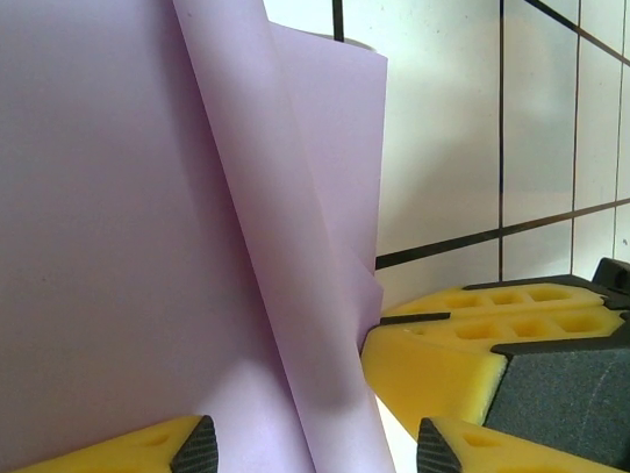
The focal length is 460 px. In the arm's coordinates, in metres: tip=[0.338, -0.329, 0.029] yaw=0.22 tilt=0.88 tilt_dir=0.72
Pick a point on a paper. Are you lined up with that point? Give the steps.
Paper: pixel (114, 221)
Where the gripper would land, going straight down: (251, 410)
Offset right in the image ≈ -0.030 m
Offset up in the image ≈ 0.044 m
Image right, in the arm's axes = (cos(yaw), sin(yaw)) = (cos(0.22), sin(0.22)) = (0.976, 0.218)
Image up, in the arm's axes = (-sin(yaw), cos(yaw)) = (-0.218, 0.976)
Move = offset right × image right + offset up × image up = -0.030 × (0.976, 0.218) + 0.044 × (-0.218, 0.976) = (-0.039, 0.036) m
Goal = tip + move = (0.338, -0.329) + (-0.039, 0.036) = (0.299, -0.293) m
Distance to move = √((-0.039)² + 0.036²) = 0.053 m
Lined up (within 0.02 m)? 0.053 ≥ 0.02, so no
